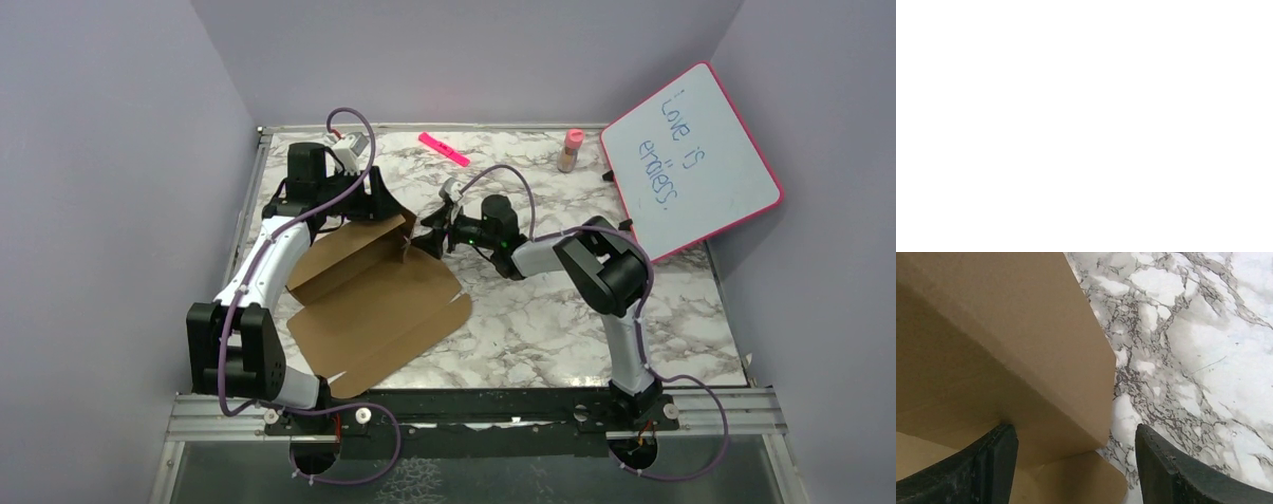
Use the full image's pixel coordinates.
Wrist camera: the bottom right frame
In the left-right direction, the box located at (915, 319) is displaced from the claw by 0.036 metres left.
The distance from the camera to the box located at (915, 319) is 0.079 metres.
